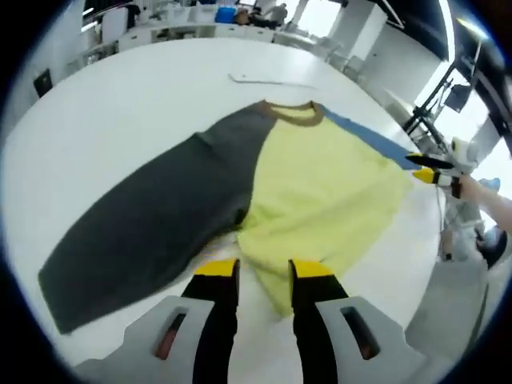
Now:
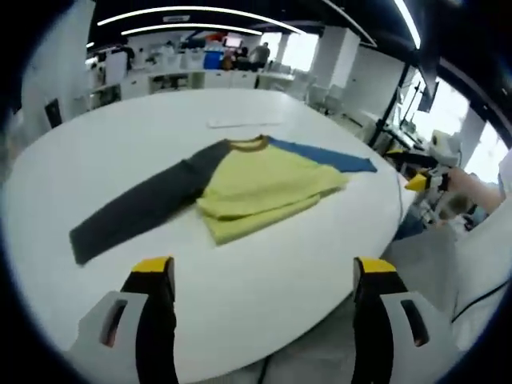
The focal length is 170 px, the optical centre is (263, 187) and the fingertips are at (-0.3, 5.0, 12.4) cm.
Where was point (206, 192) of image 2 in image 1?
[251, 213]
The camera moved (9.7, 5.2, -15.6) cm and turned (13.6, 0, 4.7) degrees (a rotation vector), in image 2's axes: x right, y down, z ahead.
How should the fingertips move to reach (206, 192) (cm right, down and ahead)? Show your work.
Match in image 1: (251, 213)
Lens distortion: small
With the camera's turn undone = (251, 213) rotated by (-13.6, 0, -4.7) degrees = (254, 258)
Parallax in y = 258 - 192 = 66 px
Pixels from centre = 258 - 187 = 71 px
Depth = (focal length * move down - pixels from centre * move ahead) / parallax = (170 * 5.2 - 71 * (-15.6)) / 66 = (884 - (-1107.6)) / 66 = 1991.6 / 66 = 30.2 cm
Right of the camera ≈ -10.4 cm
Down from the camera ≈ 0.9 cm
From the fingertips = (right, down, depth) - fingertips = (-10.4, 0.9, 30.2) - (-0.3, 5.0, 12.4) = (-10.1, -4.1, 17.8) cm
Is that point where the fingertips would close? no
